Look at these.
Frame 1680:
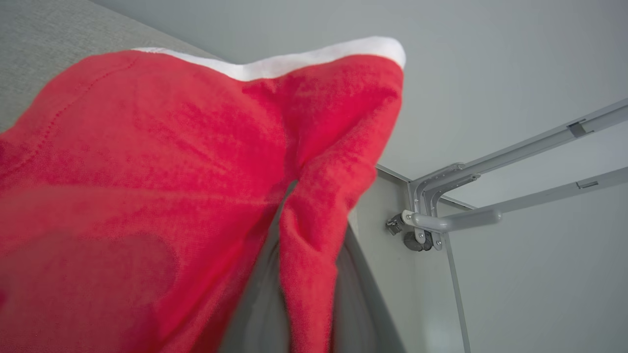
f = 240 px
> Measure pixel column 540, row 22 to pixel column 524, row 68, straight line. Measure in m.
Straight line: 0.092 meters.
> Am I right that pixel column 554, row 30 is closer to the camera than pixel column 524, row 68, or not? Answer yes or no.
Yes
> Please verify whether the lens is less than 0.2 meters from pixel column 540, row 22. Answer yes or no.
No
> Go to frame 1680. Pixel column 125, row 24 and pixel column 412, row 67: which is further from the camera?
Pixel column 412, row 67 is more distant.
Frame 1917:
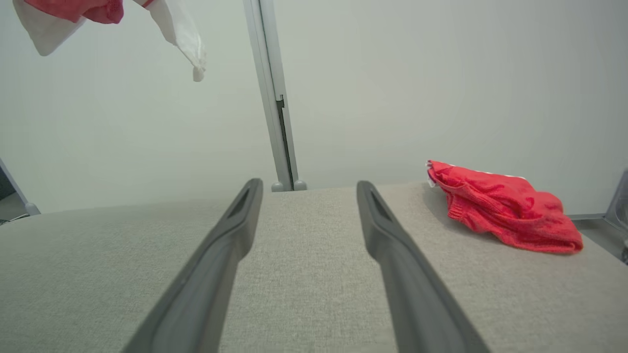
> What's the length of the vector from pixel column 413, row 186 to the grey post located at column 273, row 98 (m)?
Around 0.422 meters.
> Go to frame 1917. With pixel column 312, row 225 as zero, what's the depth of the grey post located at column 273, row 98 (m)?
Estimated 0.307 meters.
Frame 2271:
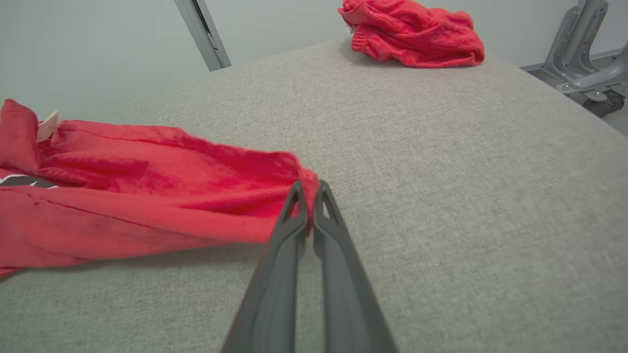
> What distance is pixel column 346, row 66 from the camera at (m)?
The depth is 0.286 meters.
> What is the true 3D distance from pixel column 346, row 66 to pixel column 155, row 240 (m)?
Roughly 0.259 meters in a straight line.
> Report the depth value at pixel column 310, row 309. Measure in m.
It's roughly 0.123 meters from the lens.
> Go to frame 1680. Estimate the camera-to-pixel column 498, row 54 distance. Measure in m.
The camera is 0.434 meters from pixel column 498, row 54.
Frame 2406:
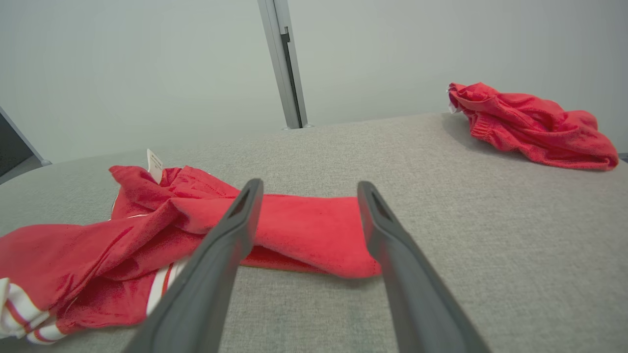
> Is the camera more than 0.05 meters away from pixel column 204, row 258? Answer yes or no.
Yes
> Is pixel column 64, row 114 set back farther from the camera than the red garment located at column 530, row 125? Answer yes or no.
Yes
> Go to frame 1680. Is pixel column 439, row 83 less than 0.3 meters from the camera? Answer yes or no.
No
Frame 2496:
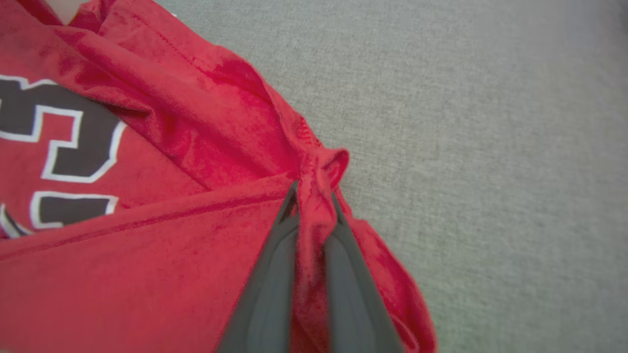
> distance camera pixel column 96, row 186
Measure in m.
That's 0.098 meters.
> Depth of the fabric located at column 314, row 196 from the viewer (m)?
0.088 meters.
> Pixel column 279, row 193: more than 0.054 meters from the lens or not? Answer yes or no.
Yes
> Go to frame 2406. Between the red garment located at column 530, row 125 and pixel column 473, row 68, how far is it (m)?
That's roughly 0.439 meters.
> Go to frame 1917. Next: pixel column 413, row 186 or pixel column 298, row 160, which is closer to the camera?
Closer: pixel column 413, row 186
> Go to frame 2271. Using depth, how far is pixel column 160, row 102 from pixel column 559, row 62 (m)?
The distance is about 1.006 meters.
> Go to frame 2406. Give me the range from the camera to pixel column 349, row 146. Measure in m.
Looks like 0.322 meters.
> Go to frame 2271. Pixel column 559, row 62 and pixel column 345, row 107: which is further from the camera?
Pixel column 559, row 62, it's more distant.
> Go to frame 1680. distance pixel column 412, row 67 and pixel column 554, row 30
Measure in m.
Around 0.231 meters, point to point.
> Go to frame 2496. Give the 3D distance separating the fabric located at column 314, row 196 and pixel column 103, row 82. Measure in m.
I get 0.121 meters.
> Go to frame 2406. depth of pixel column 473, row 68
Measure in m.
Around 0.585 meters.
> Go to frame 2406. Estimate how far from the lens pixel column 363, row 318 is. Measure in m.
Somewhere near 0.149 meters.
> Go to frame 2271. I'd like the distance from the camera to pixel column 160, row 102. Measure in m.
That's 0.314 meters.
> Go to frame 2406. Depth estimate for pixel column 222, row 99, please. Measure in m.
I'd estimate 0.678 meters.
